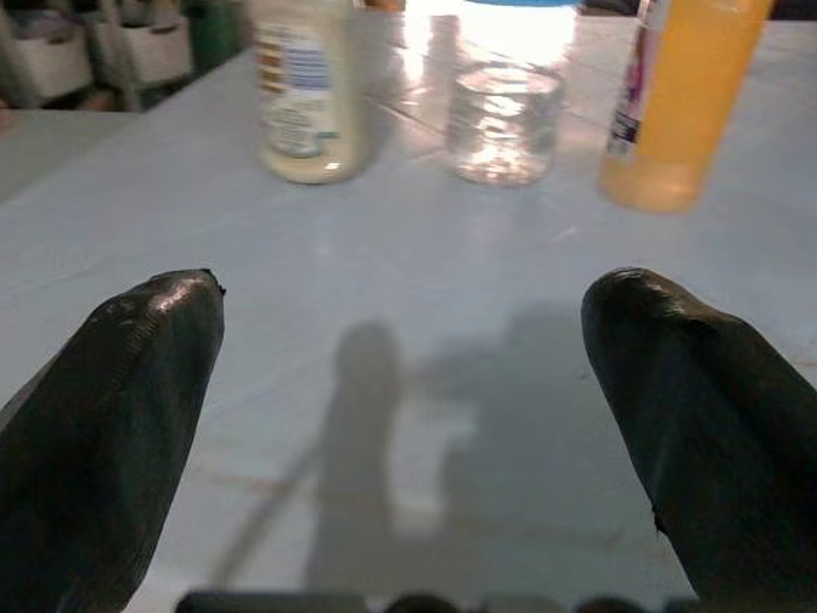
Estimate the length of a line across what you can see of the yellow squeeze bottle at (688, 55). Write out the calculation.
Physical size ≈ 5.0 cm
Edges: (636, 35), (743, 77)
Size in pixels = √((743 − 636)² + (77 − 35)²) = 115 px
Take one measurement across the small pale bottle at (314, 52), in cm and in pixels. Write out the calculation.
Physical size ≈ 4.8 cm
Edges: (257, 56), (352, 50)
Size in pixels = √((352 − 257)² + (56 − 50)²) = 95 px
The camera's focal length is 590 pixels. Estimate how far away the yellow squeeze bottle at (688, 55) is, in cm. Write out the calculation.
Distance = focal length × physical size ÷ size in pixels = 590 × 5.0 ÷ 115 = 25.7 cm
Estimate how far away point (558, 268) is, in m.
0.254
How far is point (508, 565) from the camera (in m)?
0.144
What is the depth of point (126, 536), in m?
0.069
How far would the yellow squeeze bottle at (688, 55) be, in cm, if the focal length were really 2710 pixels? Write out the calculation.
Distance = focal length × physical size ÷ size in pixels = 2710 × 5.0 ÷ 115 = 117.8 cm
